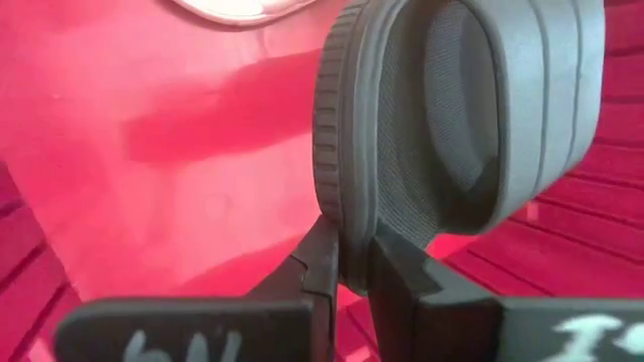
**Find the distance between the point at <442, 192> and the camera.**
Around 6.0 inches.

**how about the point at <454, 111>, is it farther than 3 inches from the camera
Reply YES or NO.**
YES.

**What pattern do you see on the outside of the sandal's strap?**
Raised bands separated by grooves

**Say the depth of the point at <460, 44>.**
Around 5.4 inches.

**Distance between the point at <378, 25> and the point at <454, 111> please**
Around 2.6 inches.

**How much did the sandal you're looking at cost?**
I can't tell from the photo.

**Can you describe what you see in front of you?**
A grey slide sandal is tipped on its side between the dark fingers of my gripper. Behind it is a bright red surface with ridged red areas at the sides. Part of a pale object shows at the top edge.

